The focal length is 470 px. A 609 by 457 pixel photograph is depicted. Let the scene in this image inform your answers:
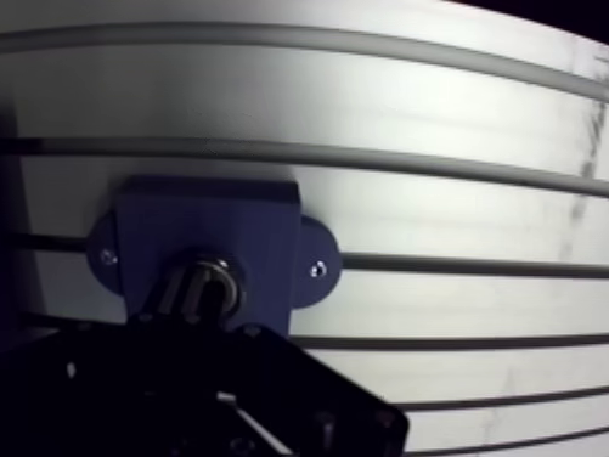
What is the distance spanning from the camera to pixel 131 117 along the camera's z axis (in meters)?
0.185

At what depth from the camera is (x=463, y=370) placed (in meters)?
0.257

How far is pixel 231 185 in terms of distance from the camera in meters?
0.193

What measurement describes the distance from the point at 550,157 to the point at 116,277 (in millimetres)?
217

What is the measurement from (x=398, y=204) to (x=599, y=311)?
162 mm

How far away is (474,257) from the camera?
224mm

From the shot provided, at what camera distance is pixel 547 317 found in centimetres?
24.6

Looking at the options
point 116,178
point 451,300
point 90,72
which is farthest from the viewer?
point 451,300

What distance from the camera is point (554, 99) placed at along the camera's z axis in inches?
7.58

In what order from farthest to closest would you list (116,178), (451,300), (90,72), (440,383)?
(440,383)
(451,300)
(116,178)
(90,72)

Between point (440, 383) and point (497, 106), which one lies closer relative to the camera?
point (497, 106)

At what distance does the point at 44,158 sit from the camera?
0.189 m

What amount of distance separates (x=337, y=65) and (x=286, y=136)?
0.122 feet

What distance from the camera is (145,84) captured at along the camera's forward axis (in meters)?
0.180

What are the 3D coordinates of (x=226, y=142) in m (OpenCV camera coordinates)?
(-0.034, -0.037, 0.199)

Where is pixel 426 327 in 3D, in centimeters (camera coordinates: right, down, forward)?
(6.6, 5.3, 24.1)

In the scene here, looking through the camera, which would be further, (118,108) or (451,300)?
(451,300)

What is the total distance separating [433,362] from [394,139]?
0.133 m

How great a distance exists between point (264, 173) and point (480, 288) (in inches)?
5.05

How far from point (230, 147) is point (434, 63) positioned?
96mm

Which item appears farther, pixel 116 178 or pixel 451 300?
pixel 451 300

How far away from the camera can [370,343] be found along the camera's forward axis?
248mm

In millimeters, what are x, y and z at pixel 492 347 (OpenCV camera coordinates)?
(112, 69, 254)
